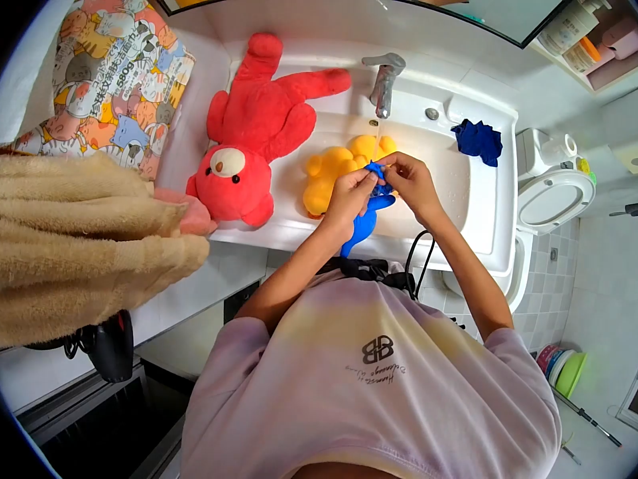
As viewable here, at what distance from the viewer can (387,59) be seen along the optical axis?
34.5 cm

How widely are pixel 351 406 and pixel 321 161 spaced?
536 millimetres

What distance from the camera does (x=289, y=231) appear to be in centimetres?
53.9

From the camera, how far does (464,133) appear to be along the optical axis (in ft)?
1.67

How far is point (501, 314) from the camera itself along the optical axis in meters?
0.26

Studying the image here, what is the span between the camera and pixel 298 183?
2.116ft

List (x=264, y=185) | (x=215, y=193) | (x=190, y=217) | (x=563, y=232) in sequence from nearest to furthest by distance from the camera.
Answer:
(x=190, y=217) → (x=215, y=193) → (x=264, y=185) → (x=563, y=232)

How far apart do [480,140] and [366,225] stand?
421 mm

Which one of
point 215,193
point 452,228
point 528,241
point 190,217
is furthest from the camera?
point 528,241

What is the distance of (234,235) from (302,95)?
1.141 ft

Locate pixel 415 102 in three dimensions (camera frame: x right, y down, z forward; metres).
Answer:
(0.241, -0.353, 0.521)

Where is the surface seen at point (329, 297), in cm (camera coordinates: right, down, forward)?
(1.4, 7.7, 32.2)

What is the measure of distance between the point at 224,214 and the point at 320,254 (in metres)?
0.27

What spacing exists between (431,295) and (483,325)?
0.97 meters

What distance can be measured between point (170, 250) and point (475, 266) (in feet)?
1.17

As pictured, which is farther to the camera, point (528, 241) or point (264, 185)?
point (528, 241)

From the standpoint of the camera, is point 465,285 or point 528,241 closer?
point 465,285

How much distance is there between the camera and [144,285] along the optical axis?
0.18m

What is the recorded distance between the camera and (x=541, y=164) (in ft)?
1.60

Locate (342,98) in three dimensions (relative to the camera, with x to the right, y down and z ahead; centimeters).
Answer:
(5.4, -36.6, 55.8)

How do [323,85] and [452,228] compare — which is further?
[323,85]

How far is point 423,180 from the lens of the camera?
0.30 m

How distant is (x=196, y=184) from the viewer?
47.4 cm
